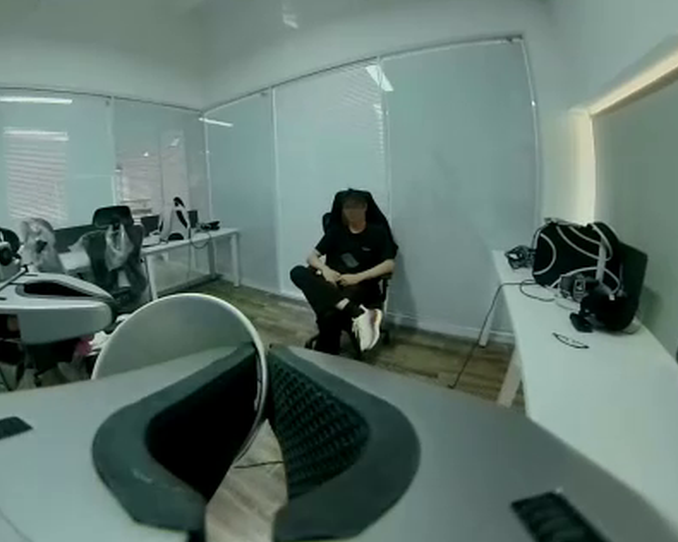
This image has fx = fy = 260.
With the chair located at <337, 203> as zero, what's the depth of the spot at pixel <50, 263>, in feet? around -4.4 feet
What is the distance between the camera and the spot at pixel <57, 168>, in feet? around 4.3 feet
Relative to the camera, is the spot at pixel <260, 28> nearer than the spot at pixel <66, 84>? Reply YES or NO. NO
